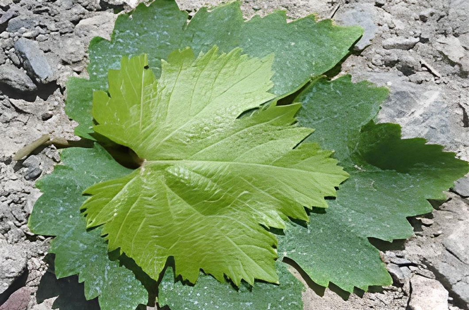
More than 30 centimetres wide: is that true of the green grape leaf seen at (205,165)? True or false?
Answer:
false
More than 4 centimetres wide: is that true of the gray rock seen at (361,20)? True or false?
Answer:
false
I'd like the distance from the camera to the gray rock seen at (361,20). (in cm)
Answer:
31.0 centimetres from the camera.
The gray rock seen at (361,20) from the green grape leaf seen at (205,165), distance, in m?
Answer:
Roughly 0.106 metres in a straight line.
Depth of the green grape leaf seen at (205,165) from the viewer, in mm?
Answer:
I'd say 277 millimetres.
